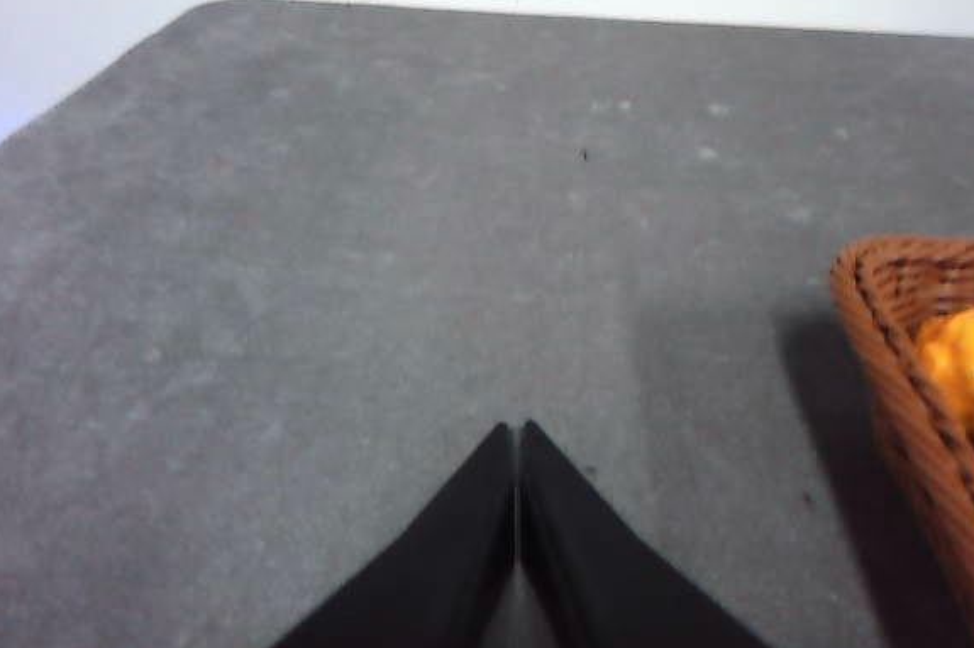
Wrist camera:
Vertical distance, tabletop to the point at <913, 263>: 0.06m
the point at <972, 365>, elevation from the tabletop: 0.06m
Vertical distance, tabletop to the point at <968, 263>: 0.06m
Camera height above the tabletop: 0.22m
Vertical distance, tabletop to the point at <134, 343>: 0.00m
